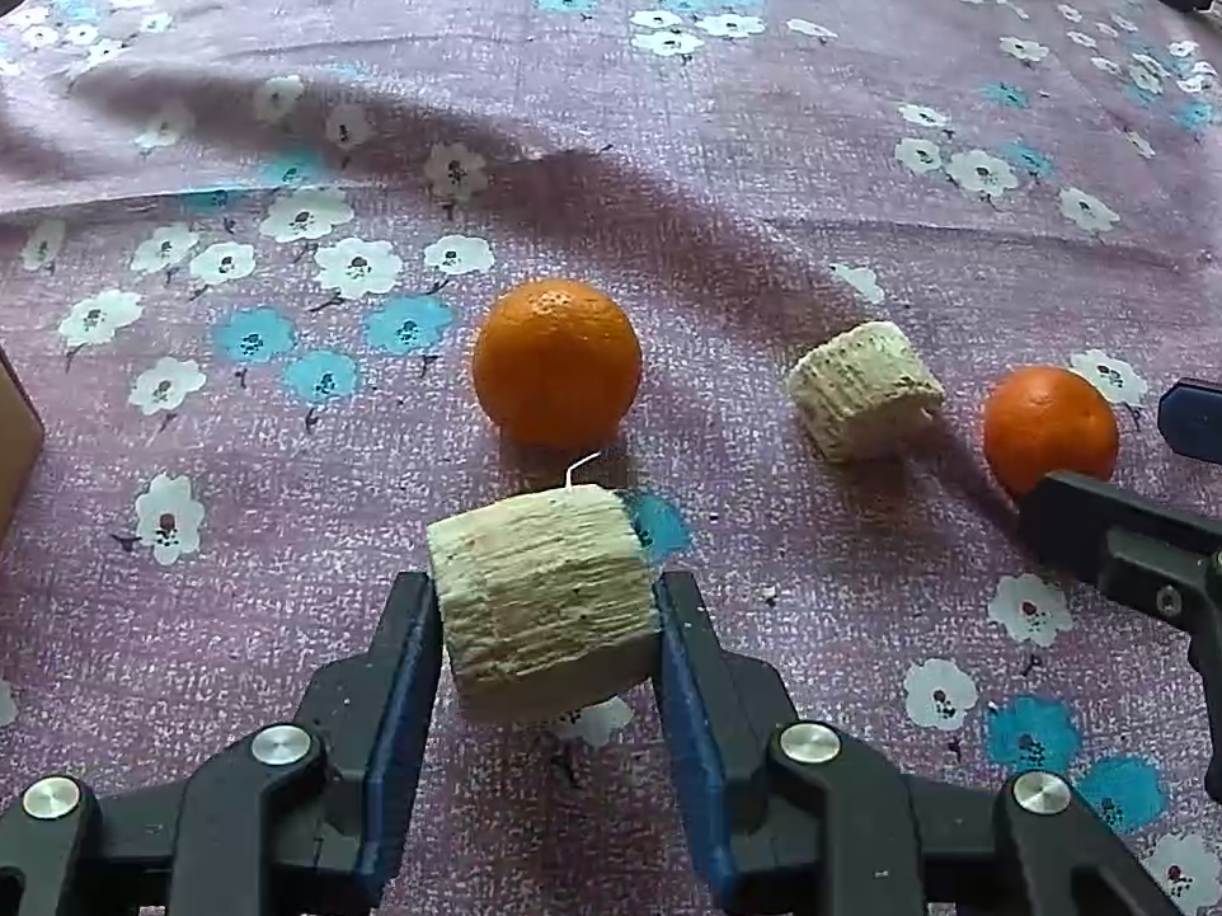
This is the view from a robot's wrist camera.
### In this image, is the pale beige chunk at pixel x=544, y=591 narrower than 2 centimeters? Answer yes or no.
no

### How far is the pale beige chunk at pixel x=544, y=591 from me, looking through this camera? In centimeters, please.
It's about 10.7 centimeters away.

